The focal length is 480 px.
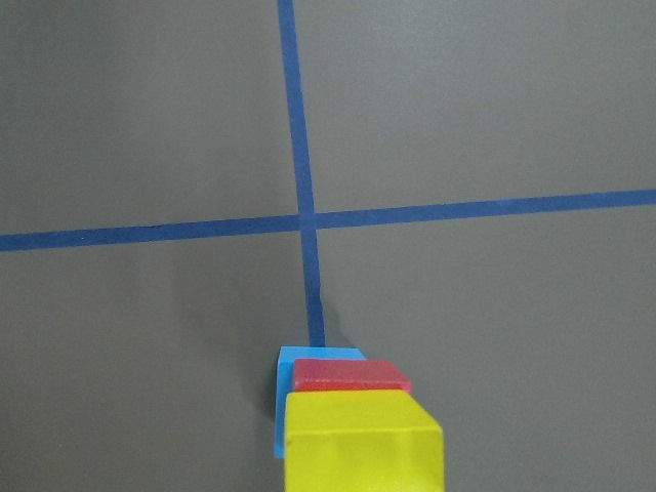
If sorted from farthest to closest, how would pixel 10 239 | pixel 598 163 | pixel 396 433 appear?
pixel 598 163
pixel 10 239
pixel 396 433

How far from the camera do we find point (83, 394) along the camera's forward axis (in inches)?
11.39

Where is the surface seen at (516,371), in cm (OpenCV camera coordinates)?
(12.1, 7.9, 30.5)

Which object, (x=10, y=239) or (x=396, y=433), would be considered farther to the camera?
(x=10, y=239)

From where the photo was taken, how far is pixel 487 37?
1.030 feet

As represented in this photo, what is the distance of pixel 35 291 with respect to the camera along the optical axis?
0.952ft

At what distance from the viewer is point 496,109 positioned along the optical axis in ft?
1.02

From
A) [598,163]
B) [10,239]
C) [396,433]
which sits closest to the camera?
[396,433]

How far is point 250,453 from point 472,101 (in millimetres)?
265

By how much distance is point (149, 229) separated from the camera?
0.30m

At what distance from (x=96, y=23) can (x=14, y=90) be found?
0.217 feet

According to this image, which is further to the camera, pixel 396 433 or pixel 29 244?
pixel 29 244

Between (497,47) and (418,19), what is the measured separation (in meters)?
0.06

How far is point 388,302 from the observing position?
0.30 m

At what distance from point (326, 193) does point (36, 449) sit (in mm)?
236

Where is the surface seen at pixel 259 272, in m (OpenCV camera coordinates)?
(-0.043, 0.015, 0.299)

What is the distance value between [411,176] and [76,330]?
0.23m

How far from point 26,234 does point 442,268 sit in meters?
0.26

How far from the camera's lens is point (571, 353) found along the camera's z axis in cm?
30.8

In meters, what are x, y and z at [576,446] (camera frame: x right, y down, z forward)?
(0.160, 0.128, 0.305)

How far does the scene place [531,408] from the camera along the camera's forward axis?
305mm

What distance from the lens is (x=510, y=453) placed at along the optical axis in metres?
0.30

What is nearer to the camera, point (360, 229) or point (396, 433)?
point (396, 433)
